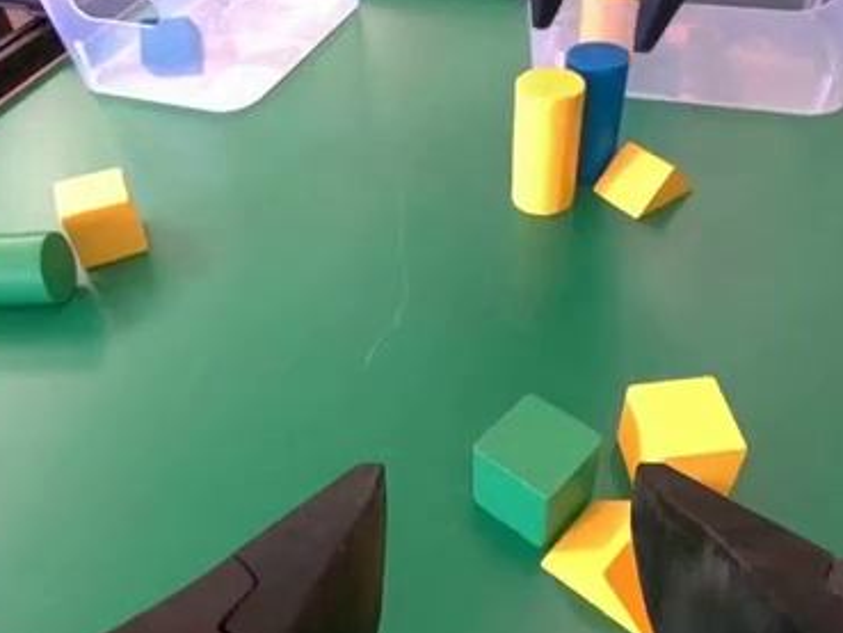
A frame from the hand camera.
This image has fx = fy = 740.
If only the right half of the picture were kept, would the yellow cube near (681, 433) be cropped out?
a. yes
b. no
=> b
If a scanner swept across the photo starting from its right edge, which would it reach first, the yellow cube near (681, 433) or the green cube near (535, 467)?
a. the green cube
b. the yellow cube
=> b
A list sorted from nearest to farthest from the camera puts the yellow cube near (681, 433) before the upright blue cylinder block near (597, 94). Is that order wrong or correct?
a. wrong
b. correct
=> b
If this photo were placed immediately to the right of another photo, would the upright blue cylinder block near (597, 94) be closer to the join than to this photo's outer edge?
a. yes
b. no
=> b
